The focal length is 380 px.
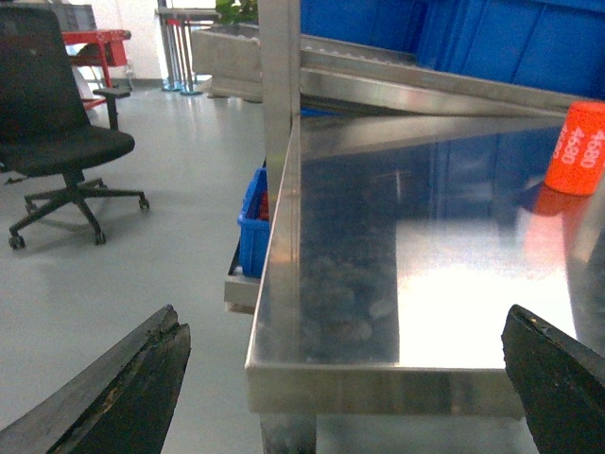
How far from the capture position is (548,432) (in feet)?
0.271

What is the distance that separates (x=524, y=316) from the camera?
9.3 centimetres

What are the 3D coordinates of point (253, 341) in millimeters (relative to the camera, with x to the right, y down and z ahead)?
(-33, 62, 224)

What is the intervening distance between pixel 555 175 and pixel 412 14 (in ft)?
3.006

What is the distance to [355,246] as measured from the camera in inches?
12.36

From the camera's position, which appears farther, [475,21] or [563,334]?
[475,21]

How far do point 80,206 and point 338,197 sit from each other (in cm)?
188.0

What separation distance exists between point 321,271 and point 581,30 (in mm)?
750

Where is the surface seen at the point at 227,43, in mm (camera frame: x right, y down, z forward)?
(-143, -338, 663)

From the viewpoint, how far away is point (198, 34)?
25.90 inches

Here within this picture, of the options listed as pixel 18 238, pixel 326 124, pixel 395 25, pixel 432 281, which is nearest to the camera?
pixel 432 281

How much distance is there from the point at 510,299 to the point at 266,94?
54.0cm

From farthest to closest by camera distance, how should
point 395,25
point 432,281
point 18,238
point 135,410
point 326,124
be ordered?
point 18,238 > point 395,25 > point 326,124 > point 432,281 > point 135,410

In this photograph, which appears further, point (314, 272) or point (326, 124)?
point (326, 124)

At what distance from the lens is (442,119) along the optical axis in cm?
68.0

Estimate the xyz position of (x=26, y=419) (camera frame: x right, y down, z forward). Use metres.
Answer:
(-0.047, 0.030, 0.063)

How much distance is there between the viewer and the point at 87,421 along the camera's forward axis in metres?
0.063

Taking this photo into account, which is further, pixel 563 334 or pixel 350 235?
pixel 350 235

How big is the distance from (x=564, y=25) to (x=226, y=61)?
61.7 cm

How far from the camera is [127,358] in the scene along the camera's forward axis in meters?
0.076

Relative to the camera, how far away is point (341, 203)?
1.267 ft

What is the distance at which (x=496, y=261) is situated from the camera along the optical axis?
296 millimetres
